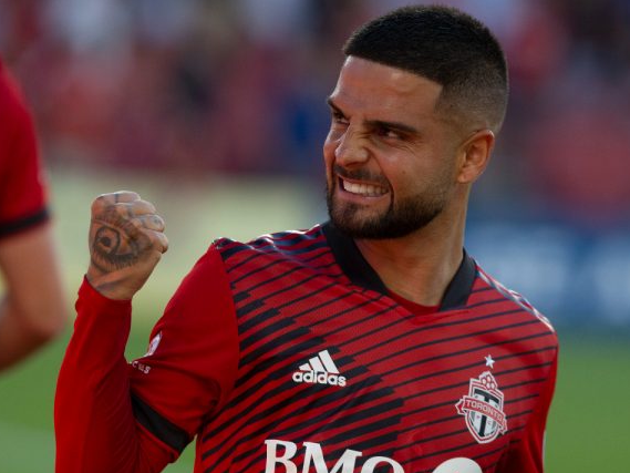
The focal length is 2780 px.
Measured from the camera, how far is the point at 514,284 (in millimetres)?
25461

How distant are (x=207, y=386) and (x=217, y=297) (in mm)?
223

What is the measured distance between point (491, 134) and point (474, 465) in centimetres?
88

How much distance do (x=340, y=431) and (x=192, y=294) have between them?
1.48 feet

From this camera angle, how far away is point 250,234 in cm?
2580

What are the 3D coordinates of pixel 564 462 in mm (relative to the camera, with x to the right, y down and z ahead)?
(1563, 1417, 17462)

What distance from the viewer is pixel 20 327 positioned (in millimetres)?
7562

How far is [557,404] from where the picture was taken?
20.6m

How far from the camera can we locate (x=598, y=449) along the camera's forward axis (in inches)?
721

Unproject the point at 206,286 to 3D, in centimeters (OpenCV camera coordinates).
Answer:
(-24, 11, 621)

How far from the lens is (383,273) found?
6784mm

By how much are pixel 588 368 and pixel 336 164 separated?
1673 centimetres

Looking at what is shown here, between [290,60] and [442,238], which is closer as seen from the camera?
[442,238]

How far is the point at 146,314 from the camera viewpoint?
24.0 metres

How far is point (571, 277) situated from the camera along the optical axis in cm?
2565

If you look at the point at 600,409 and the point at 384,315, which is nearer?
the point at 384,315

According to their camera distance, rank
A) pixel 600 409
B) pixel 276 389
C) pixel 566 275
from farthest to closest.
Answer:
pixel 566 275 > pixel 600 409 > pixel 276 389

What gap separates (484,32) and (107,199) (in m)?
1.59

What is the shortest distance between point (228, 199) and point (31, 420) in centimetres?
793

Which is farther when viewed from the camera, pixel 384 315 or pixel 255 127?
pixel 255 127

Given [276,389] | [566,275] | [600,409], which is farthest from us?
[566,275]

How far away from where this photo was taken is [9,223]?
723 centimetres

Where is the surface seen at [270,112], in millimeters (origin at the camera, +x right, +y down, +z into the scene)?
(-441, -1234, 27705)
